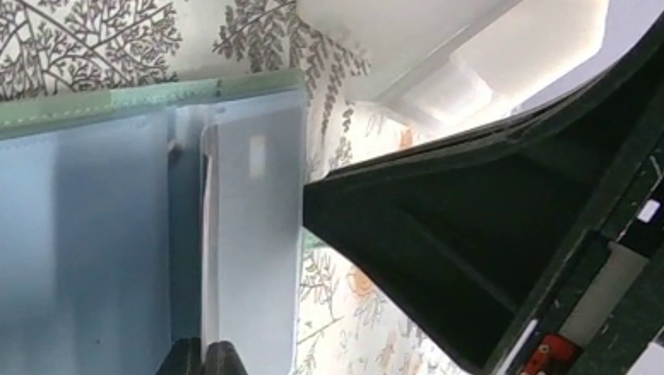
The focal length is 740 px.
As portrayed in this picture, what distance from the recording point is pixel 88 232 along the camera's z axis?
0.14m

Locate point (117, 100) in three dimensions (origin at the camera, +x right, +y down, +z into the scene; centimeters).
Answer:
(-4.6, -1.9, 15.4)

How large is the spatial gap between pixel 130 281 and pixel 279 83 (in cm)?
9.3

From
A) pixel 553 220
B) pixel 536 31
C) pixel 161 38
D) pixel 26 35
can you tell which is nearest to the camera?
pixel 26 35

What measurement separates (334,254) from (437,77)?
0.275ft

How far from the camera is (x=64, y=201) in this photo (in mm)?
133

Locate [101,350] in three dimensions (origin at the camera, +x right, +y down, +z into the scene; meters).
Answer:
(-0.048, 0.034, 0.147)

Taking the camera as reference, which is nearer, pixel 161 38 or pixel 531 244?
pixel 161 38

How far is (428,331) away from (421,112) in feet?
0.27

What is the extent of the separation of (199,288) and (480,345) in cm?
7.7

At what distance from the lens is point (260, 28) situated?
0.705ft

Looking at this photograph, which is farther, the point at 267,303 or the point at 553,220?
the point at 267,303

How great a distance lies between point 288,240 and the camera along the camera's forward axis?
0.22 metres

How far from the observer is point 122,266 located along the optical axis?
0.495 ft

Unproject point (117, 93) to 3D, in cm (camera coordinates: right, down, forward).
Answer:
(-4.6, -2.0, 15.4)

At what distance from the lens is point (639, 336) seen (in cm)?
17.3

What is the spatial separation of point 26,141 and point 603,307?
137mm

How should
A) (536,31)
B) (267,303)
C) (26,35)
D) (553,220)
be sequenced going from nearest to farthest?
1. (26,35)
2. (553,220)
3. (267,303)
4. (536,31)

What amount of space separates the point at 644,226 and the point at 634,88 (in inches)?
1.33

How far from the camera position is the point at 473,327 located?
20.3cm

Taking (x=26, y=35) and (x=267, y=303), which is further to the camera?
(x=267, y=303)

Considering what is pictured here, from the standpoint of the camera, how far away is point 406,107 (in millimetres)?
242

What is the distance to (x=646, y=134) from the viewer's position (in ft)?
0.55
